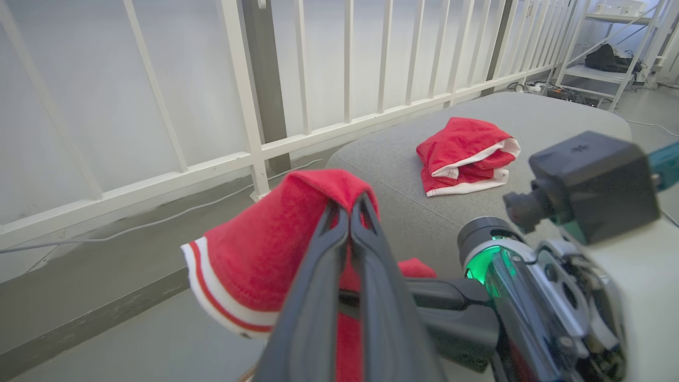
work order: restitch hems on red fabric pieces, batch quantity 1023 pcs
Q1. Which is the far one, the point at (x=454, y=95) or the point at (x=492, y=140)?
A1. The point at (x=454, y=95)

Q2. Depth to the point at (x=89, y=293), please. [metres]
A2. Around 0.581 m

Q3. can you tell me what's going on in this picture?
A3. a robot gripper is holding a red cloth with white trim beside a grey padded seat, with another red cloth lying on the seat and a white railing behind.

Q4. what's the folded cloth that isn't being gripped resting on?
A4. a grey cushioned surface

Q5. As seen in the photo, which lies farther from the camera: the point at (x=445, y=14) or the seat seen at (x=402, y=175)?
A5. The point at (x=445, y=14)

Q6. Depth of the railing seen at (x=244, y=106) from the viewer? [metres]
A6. Around 0.723 m

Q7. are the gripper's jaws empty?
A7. no, they're pinching a piece of red fabric.

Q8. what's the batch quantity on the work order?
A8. the batch quantity is 1023 pcs.

